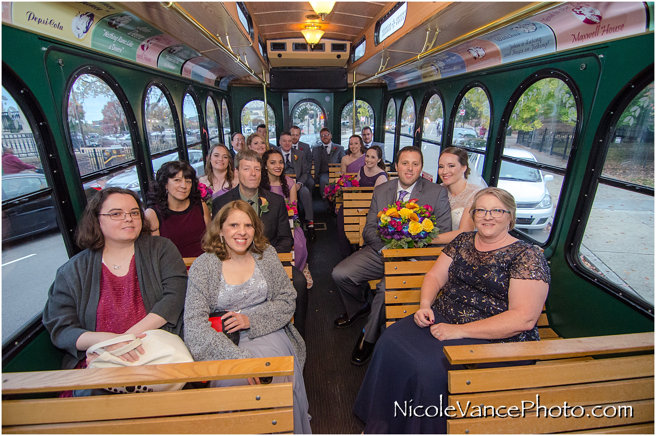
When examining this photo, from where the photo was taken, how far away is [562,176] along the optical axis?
10.0ft

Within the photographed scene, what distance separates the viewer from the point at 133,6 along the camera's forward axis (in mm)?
2338

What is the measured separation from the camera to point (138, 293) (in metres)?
2.08

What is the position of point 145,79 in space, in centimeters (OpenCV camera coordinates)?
(-260, -197, 428)

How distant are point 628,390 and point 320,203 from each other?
301 inches

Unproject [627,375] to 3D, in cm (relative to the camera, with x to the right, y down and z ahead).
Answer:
(147, 78, 148)

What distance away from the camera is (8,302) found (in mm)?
1947

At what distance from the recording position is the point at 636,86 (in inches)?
89.7

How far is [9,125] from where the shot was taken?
6.63 ft

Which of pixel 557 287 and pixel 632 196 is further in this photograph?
pixel 557 287

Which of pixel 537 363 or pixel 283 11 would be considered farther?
pixel 283 11

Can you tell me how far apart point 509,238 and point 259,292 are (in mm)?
1822

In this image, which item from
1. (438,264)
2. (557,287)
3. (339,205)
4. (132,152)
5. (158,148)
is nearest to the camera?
(438,264)

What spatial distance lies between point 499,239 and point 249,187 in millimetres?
2436

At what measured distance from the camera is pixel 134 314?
2033 mm

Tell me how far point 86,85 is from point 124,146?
901mm

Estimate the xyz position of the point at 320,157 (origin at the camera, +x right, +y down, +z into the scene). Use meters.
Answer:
(-0.20, -1.65, 8.15)

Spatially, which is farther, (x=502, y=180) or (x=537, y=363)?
(x=502, y=180)

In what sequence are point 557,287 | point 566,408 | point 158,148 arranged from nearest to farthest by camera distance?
point 566,408, point 557,287, point 158,148

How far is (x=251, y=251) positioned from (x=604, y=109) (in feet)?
10.5

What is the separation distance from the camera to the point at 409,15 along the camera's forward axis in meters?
3.44

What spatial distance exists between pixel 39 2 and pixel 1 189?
133 centimetres

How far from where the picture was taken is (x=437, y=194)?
127 inches
